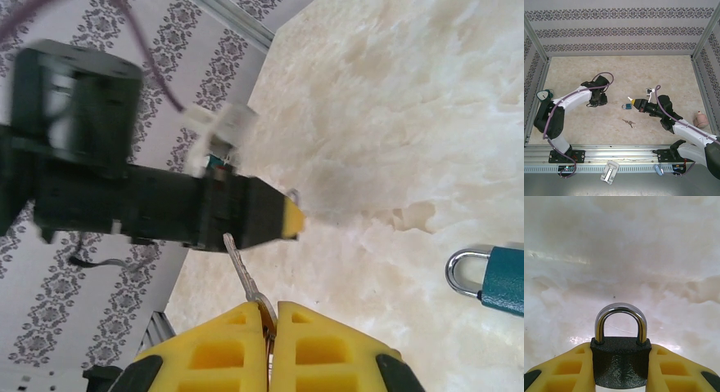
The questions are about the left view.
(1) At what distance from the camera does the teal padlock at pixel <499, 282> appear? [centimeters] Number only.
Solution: 18.5
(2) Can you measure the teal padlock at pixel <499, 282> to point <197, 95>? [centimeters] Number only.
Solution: 72.3
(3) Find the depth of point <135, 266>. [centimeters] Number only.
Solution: 72.5
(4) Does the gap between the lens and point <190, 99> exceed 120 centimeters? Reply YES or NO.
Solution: NO
